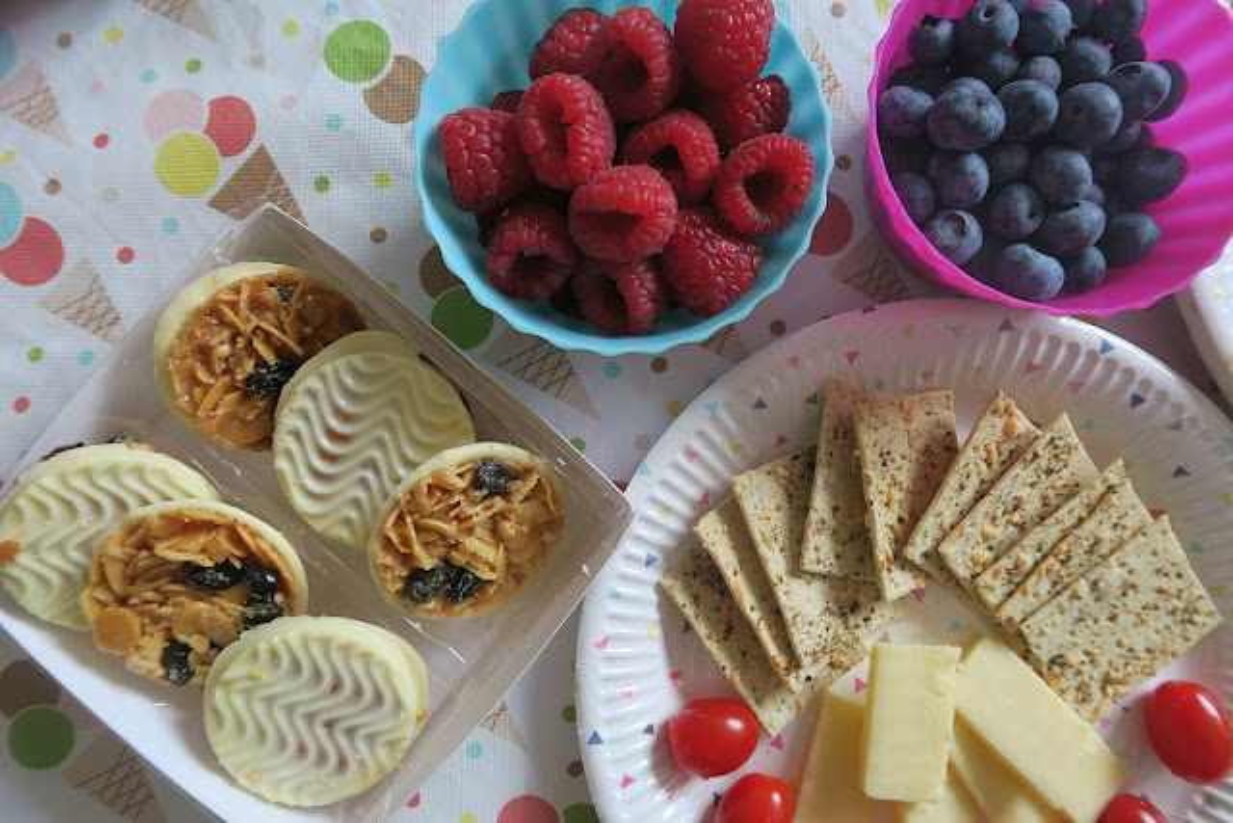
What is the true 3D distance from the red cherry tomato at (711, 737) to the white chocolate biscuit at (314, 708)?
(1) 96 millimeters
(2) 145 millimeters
1
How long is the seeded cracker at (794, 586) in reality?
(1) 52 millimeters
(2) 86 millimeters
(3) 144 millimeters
1
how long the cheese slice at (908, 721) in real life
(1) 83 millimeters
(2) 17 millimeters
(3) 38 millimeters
3
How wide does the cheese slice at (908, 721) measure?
22 millimeters
